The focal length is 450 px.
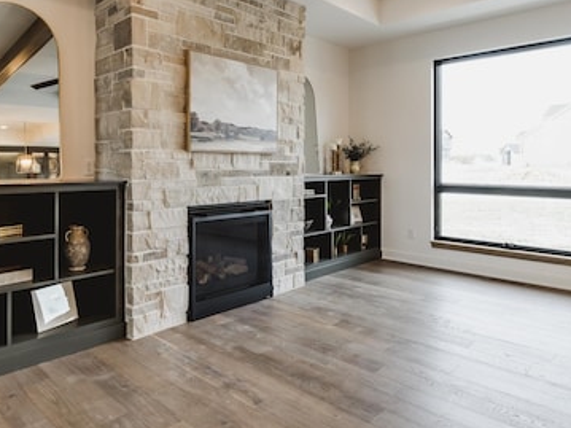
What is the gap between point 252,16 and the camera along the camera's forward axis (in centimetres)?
382

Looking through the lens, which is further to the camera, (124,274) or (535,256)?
(535,256)

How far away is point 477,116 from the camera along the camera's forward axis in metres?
5.39

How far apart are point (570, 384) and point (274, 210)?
7.84 ft

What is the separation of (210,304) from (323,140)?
2865 millimetres

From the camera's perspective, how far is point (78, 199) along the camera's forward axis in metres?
3.20

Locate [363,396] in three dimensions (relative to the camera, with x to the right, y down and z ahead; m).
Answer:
(0.39, 0.96, 2.58)

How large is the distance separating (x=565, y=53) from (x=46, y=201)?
5.07 m

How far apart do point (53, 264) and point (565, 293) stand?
15.1ft

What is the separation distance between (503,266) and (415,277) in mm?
928

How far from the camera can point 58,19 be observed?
298 cm

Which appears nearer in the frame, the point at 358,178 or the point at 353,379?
the point at 353,379

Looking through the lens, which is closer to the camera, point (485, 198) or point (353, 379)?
point (353, 379)

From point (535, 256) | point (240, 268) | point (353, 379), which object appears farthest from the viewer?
point (535, 256)

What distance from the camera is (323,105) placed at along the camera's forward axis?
5.71 meters

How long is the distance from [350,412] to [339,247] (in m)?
3.23

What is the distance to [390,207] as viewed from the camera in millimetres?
5983

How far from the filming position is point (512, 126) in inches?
204

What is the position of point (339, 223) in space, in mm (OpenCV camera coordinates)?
(612, 93, 5576)

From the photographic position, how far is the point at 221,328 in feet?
11.3

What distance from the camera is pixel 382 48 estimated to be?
5818 millimetres

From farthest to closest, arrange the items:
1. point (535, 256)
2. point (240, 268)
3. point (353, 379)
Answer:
point (535, 256) > point (240, 268) > point (353, 379)

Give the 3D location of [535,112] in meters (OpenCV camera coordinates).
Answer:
(2.58, -1.10, 5.06)
